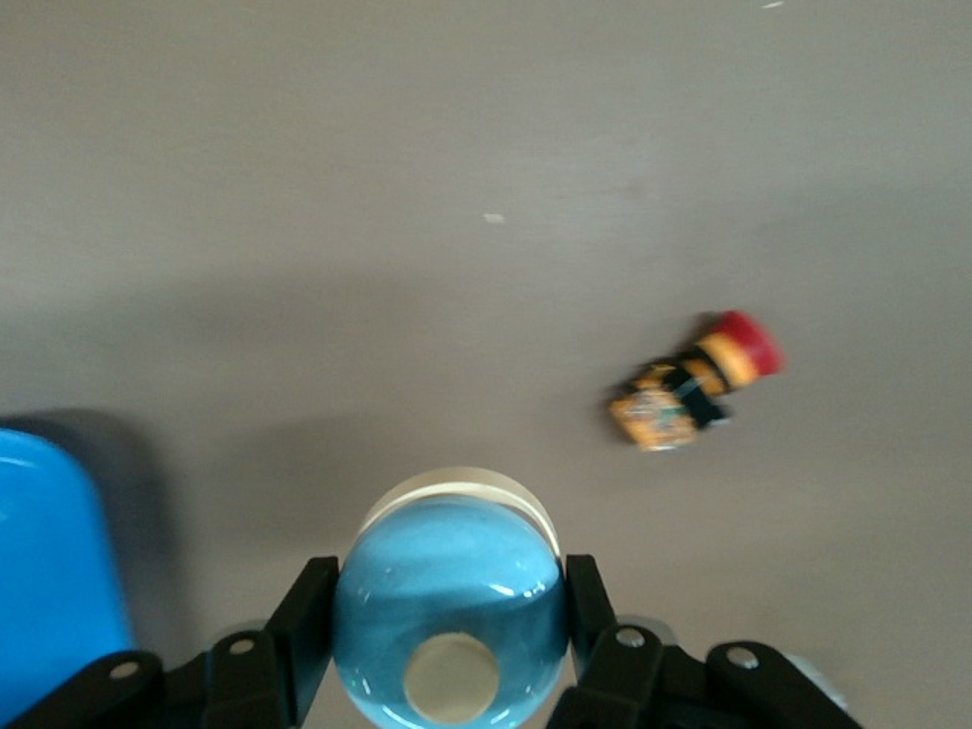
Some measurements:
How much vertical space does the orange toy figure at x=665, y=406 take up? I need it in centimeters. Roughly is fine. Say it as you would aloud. three centimetres
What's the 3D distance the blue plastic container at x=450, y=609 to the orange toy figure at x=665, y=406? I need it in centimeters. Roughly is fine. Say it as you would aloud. eighteen centimetres
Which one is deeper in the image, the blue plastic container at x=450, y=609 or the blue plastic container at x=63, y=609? the blue plastic container at x=63, y=609
